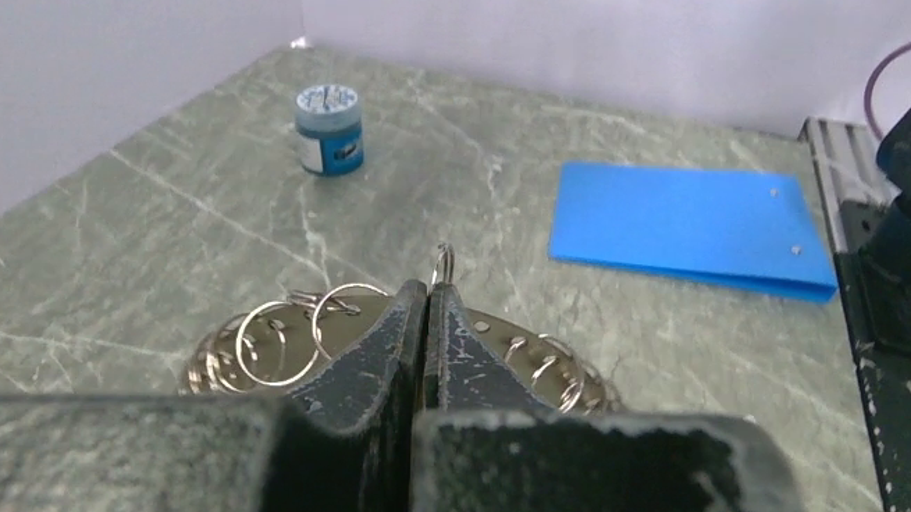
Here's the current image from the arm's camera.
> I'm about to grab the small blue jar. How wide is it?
About 6.1 centimeters, judging by the image.
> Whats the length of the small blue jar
It measures roughly 8.9 centimeters.
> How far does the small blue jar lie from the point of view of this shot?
The small blue jar sits about 58.3 centimeters away.
